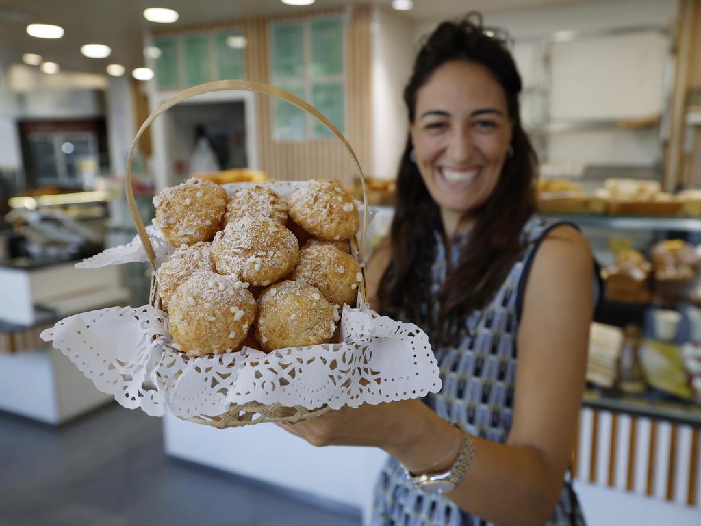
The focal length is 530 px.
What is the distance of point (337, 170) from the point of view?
5719 millimetres

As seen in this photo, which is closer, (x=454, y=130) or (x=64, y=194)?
(x=454, y=130)

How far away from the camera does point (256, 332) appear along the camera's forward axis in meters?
0.77

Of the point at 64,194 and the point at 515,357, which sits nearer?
the point at 515,357

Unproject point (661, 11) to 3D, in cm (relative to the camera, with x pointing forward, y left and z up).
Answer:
(468, -276, 223)

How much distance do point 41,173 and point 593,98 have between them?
355 inches

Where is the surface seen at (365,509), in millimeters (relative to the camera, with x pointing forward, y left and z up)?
(2539, -71, -1185)

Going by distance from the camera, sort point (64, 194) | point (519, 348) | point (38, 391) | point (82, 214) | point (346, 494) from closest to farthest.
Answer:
point (519, 348)
point (346, 494)
point (38, 391)
point (82, 214)
point (64, 194)

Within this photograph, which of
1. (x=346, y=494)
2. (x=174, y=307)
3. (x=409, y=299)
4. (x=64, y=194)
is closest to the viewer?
(x=174, y=307)

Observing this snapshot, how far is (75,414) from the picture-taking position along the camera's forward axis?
12.8 ft

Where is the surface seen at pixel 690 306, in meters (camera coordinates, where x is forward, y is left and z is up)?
(2.36, -1.52, -0.19)

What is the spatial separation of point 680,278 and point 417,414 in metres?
2.02

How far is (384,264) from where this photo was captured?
62.7 inches

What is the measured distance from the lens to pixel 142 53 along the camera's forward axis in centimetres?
749

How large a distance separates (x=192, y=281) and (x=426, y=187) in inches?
39.7

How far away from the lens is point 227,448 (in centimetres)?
306

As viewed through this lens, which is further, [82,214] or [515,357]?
[82,214]

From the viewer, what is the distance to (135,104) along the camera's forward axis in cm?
940

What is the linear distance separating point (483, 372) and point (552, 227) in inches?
15.2

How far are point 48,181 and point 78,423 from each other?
272 inches

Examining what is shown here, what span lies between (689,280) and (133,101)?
9.31m

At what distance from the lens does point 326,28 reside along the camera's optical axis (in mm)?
5465

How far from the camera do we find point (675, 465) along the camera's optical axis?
2012 millimetres
